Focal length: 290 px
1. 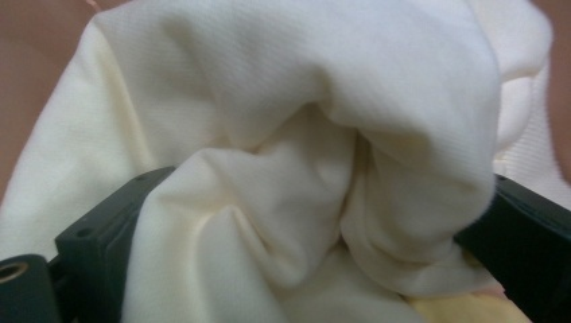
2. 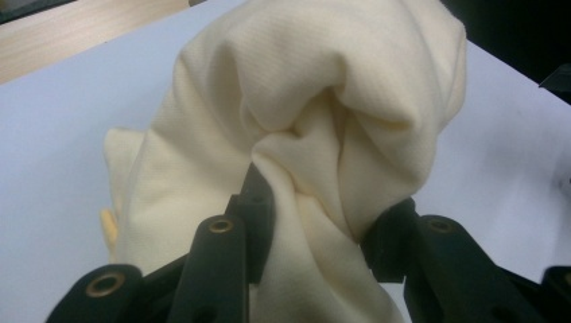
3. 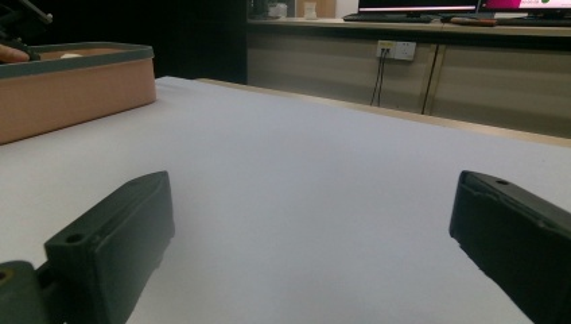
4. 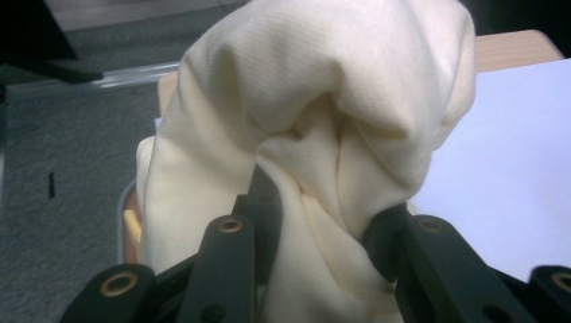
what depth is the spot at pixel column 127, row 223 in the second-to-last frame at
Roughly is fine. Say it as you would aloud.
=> Six centimetres
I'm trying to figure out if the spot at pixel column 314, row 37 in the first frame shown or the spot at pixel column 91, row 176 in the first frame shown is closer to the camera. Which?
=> The spot at pixel column 314, row 37 in the first frame shown
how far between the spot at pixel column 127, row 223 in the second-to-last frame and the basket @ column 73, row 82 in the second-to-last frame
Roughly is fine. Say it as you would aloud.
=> Forty-two centimetres
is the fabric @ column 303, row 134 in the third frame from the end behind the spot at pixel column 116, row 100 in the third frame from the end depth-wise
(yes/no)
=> No
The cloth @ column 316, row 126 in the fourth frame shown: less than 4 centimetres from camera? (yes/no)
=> No
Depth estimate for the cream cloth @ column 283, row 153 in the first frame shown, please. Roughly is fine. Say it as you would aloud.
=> Eight centimetres
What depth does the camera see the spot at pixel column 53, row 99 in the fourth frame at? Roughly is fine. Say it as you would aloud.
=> One hundred fifteen centimetres
